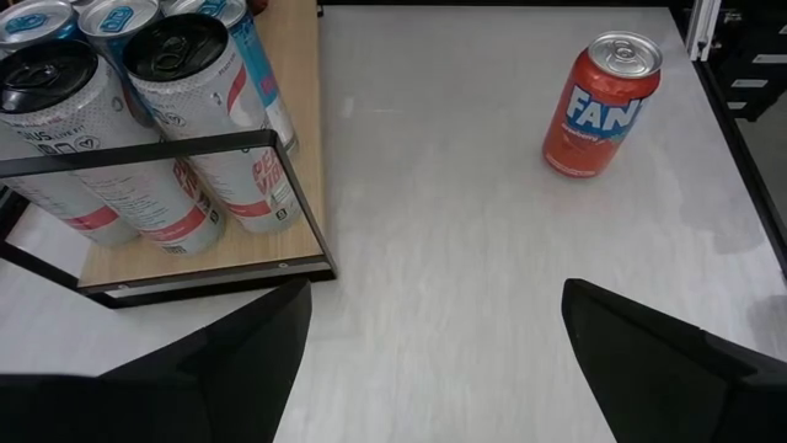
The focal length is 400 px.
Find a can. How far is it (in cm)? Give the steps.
Pixel: (603, 105)
Endpoints: (567, 81), (633, 125)
Size in the image = sqrt((633 - 567)**2 + (125 - 81)**2) = 79 px
True size ~ 6.4 cm
Distance from the camera = focal length * true size / size in the image = 400 * 6.4 / 79 = 32.4 cm
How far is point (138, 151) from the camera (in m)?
0.19
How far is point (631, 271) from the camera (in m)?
0.34
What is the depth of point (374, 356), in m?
0.32
